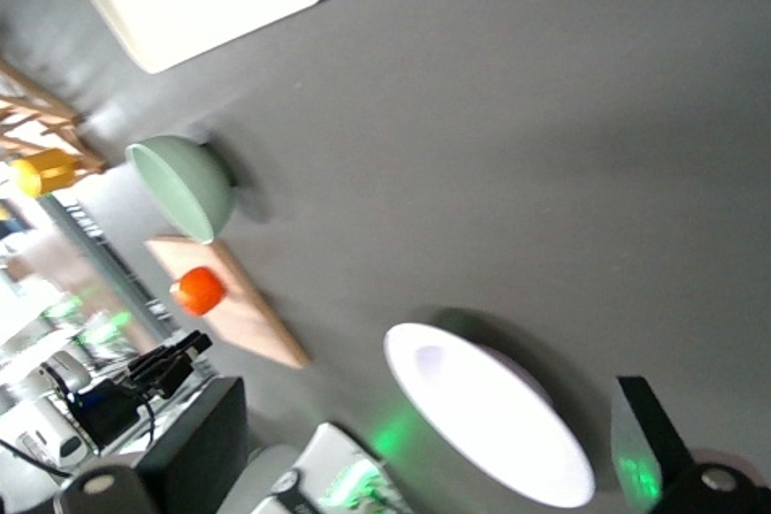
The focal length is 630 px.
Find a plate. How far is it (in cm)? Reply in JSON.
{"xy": [487, 417], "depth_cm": 59.4}
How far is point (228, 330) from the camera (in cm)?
110.0
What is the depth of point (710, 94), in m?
0.268
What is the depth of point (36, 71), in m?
0.960
